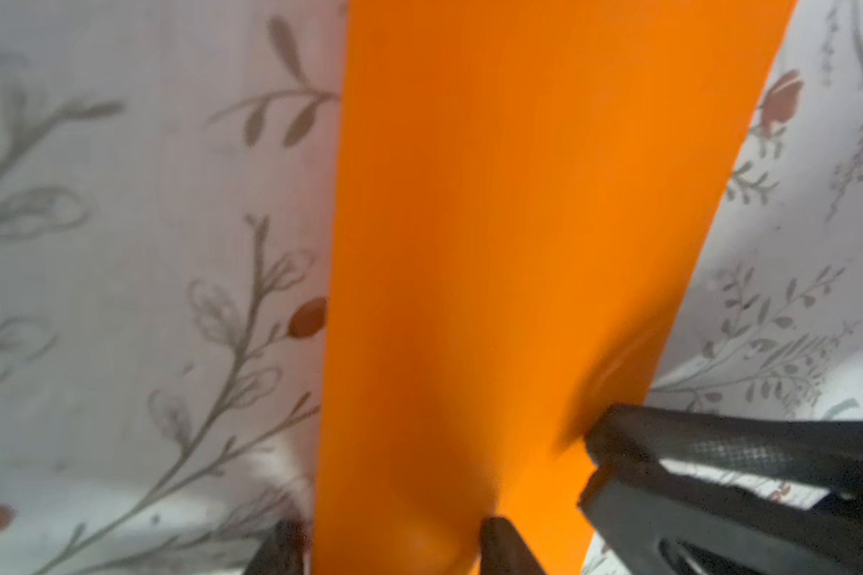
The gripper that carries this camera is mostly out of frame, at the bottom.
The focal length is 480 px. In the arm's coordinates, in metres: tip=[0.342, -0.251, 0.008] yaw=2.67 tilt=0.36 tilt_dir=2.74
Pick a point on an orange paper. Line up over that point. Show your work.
Orange paper: pixel (568, 20)
Going straight down, the gripper lands at: (385, 535)
Gap right in the image: about 0.030 m
Gap up in the image: about 0.087 m
Image right, in the arm's axes = (cos(yaw), sin(yaw)) = (cos(2.67), sin(2.67)) = (-0.891, 0.454)
Image up, in the arm's axes = (-sin(yaw), cos(yaw)) = (-0.454, -0.891)
Move = gap right * image right + gap up * image up = 0.030 * (-0.891, 0.454) + 0.087 * (-0.454, -0.891) = (-0.066, -0.064) m
Goal = tip + move = (0.342, -0.251) + (-0.066, -0.064) = (0.276, -0.315) m
Length of the move = sqrt((-0.066)^2 + (-0.064)^2) = 0.092 m
Lined up before moving (within 0.02 m)? 0.092 >= 0.02, so no
